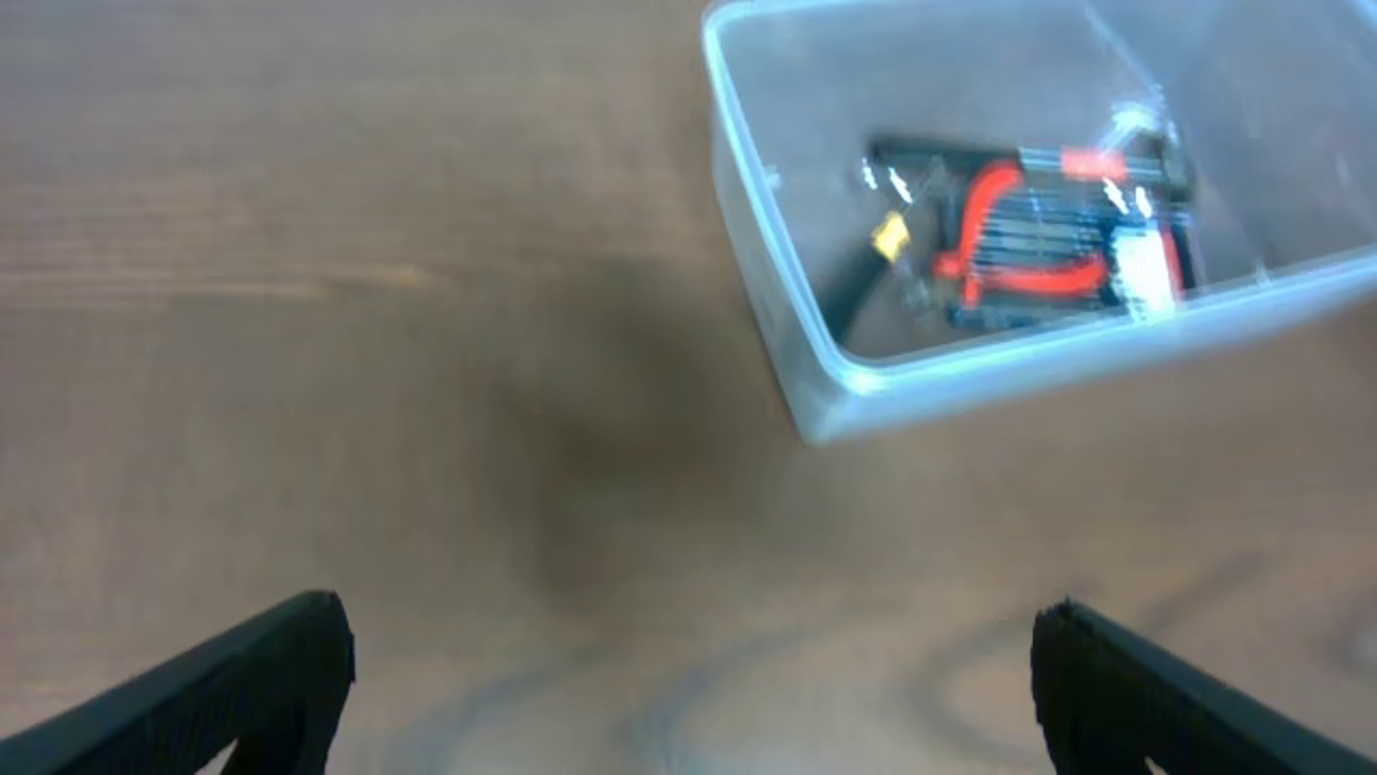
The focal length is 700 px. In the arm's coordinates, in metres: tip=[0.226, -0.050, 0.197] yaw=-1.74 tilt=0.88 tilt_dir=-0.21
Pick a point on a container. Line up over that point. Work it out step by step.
Container: pixel (992, 72)
Spot straight below the gripper: (658, 680)
Error right in the picture: about 0.192 m
Error up in the picture: about 0.342 m
Picture right, in the arm's axes = (cos(yaw), sin(yaw)) = (cos(-1.74), sin(-1.74)) = (-0.168, -0.986)
Picture up, in the arm's axes = (-sin(yaw), cos(yaw)) = (0.986, -0.168)
Move = error right * picture right + error up * picture up = 0.192 * (-0.168, -0.986) + 0.342 * (0.986, -0.168) = (0.305, -0.247) m
Goal = tip + move = (0.226, -0.050) + (0.305, -0.247) = (0.531, -0.297) m
Length of the move = sqrt(0.305^2 + (-0.247)^2) = 0.392 m
Lined up before the move (within 0.02 m)? 0.392 >= 0.02, so no
